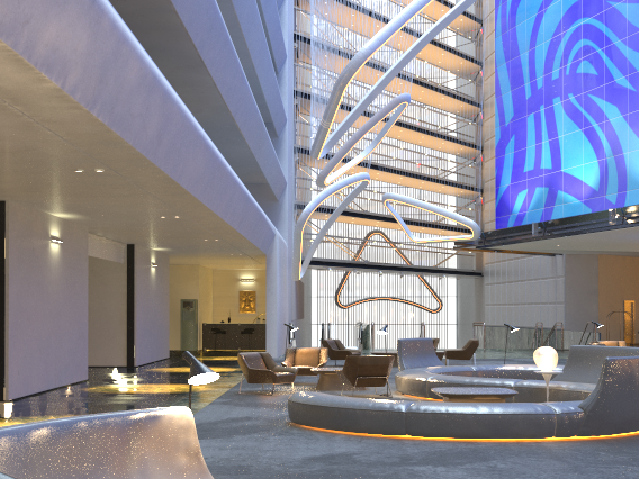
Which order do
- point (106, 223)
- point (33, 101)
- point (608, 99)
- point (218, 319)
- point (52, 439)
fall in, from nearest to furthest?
1. point (52, 439)
2. point (33, 101)
3. point (106, 223)
4. point (608, 99)
5. point (218, 319)

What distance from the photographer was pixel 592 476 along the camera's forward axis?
361 inches

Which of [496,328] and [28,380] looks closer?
[28,380]

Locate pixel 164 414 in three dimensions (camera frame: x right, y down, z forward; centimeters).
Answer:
(-84, 95, 537)

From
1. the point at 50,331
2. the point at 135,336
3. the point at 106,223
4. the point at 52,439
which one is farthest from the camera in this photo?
the point at 135,336

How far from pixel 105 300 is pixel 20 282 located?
1024 centimetres

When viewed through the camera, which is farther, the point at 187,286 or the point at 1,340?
the point at 187,286

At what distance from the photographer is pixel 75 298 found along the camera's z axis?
2122 cm

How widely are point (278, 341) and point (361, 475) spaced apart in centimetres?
2450

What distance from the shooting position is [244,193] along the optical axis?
72.7 ft

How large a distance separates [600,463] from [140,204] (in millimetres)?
10285

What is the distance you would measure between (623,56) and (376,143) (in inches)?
348

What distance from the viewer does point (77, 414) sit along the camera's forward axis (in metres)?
14.7

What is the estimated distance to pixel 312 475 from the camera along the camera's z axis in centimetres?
916

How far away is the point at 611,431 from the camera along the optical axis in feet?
39.2

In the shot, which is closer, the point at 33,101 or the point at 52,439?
the point at 52,439

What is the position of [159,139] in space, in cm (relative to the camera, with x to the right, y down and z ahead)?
(-204, -126, 1272)

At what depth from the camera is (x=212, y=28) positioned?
1748 centimetres

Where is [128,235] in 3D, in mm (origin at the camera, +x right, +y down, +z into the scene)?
(-4786, -94, 24936)

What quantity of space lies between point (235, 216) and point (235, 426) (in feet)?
32.1

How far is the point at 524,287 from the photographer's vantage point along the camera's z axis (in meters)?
52.9

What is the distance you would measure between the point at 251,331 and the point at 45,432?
1349 inches

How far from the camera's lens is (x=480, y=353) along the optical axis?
36.9m
